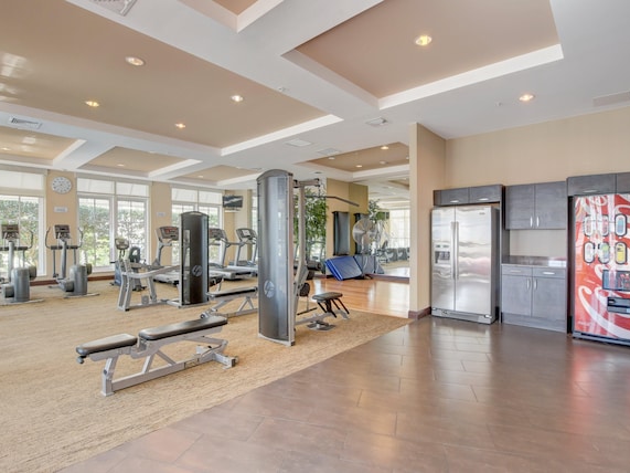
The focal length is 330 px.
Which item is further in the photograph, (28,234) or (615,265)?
(28,234)

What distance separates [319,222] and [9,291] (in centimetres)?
733

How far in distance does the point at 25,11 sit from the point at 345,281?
8.27m

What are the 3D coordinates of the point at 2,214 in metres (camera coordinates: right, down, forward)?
(-8.16, -0.56, 8.76)

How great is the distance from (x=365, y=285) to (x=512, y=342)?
4833mm

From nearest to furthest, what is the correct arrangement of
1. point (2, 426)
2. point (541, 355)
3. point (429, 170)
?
point (2, 426) → point (541, 355) → point (429, 170)

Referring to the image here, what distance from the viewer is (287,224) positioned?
4.02 meters

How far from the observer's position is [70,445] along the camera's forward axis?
213 cm

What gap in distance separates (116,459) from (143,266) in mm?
5408

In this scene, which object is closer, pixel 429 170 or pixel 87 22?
pixel 87 22

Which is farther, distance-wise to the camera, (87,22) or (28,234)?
(28,234)

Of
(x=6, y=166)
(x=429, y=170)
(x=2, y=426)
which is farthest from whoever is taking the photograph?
(x=6, y=166)

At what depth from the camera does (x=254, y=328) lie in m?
4.80

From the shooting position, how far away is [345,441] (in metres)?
2.17

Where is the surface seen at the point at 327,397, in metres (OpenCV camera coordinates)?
(0.10, 1.34, 2.77)

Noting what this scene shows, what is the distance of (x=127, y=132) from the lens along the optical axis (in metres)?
6.27

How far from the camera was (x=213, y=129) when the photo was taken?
6416mm

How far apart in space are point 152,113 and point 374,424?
558cm

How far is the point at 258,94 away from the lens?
15.6 ft

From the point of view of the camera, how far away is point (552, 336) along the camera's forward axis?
4.44m

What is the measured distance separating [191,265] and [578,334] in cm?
616

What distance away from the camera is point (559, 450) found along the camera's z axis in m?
2.08

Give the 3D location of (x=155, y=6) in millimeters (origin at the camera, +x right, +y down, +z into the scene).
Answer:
(-1263, -1817, 2636)
